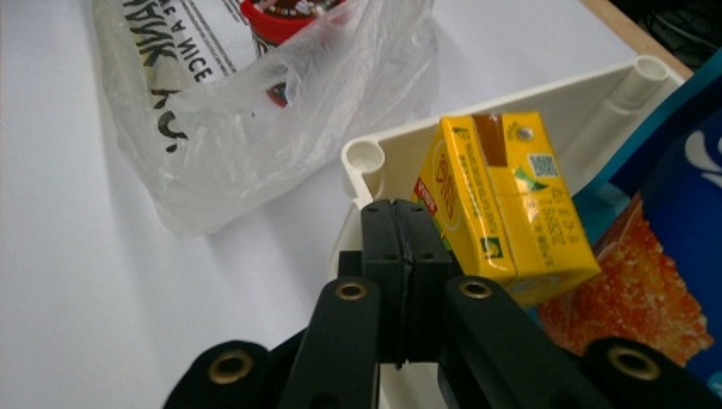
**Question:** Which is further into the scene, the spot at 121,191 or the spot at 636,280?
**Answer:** the spot at 121,191

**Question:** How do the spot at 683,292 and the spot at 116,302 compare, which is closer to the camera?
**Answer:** the spot at 683,292

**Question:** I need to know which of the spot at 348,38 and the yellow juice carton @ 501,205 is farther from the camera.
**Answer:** the spot at 348,38

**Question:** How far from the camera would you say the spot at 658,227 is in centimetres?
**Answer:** 12.0 cm

